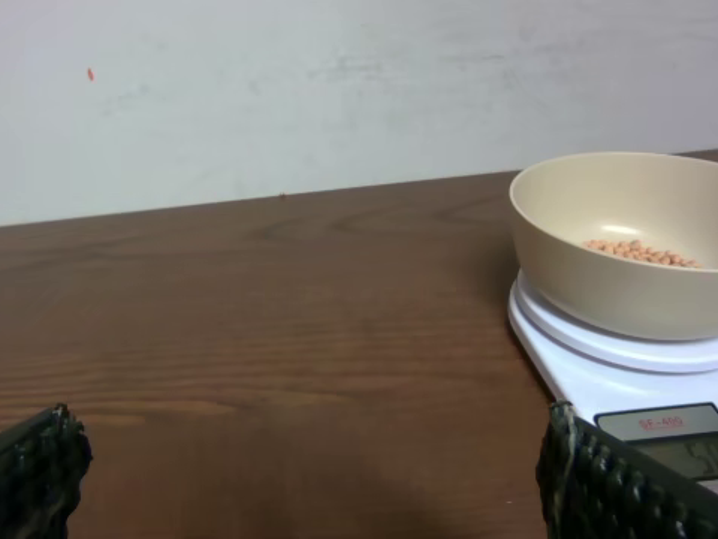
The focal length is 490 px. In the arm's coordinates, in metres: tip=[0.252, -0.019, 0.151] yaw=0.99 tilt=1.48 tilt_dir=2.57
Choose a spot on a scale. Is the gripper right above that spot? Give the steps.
Scale: at (690, 399)
Where the gripper would land: below the image
Gap right in the image ≈ 0.193 m
Gap up in the image ≈ 0.125 m
Image right, in the arm's axes = (cos(yaw), sin(yaw)) = (cos(0.99), sin(0.99)) = (0.549, 0.836)
Image up, in the arm's axes = (-sin(yaw), cos(yaw)) = (-0.836, 0.549)
Move = gap right × image right + gap up × image up = 0.193 × (0.549, 0.836) + 0.125 × (-0.836, 0.549) = (0.001, 0.230) m
New position = tip + move = (0.252, -0.019) + (0.001, 0.230) = (0.253, 0.211) m
Length of the move = √(0.001² + 0.230²) = 0.230 m
Lined up (within 0.02 m)? 0.230 ≥ 0.02, so no
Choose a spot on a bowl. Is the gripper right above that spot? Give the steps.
Bowl: at (706, 210)
Where the gripper would land: below the image
Gap right in the image ≈ 0.263 m
Gap up in the image ≈ 0.242 m
Image right, in the arm's axes = (cos(yaw), sin(yaw)) = (cos(0.99), sin(0.99)) = (0.549, 0.836)
Image up, in the arm's axes = (-sin(yaw), cos(yaw)) = (-0.836, 0.549)
Move = gap right × image right + gap up × image up = 0.263 × (0.549, 0.836) + 0.242 × (-0.836, 0.549) = (-0.058, 0.353) m
New position = tip + move = (0.252, -0.019) + (-0.058, 0.353) = (0.194, 0.334) m
Length of the move = √((-0.058)² + 0.353²) = 0.358 m
Lined up (within 0.02 m)? 0.358 ≥ 0.02, so no
